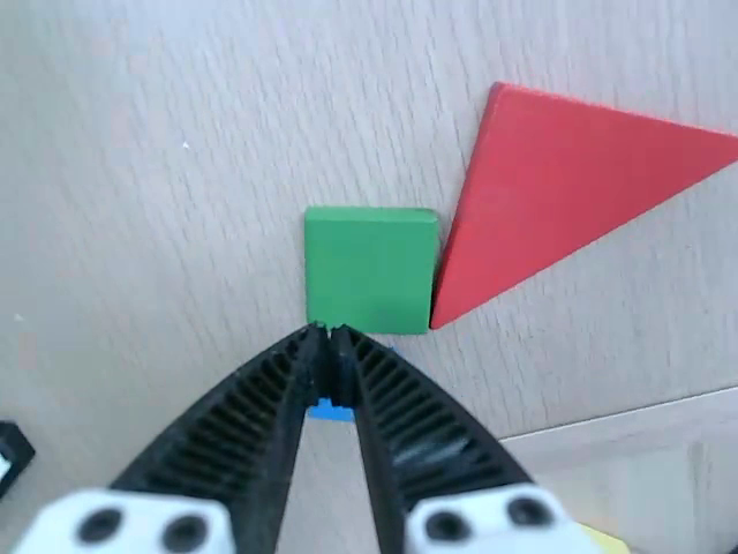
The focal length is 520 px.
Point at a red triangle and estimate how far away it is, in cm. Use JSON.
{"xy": [571, 186], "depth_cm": 13.7}
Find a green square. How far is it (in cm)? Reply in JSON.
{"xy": [373, 268], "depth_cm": 14.6}
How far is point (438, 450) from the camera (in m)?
0.090
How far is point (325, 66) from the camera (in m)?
0.132
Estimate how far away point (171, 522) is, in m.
0.074
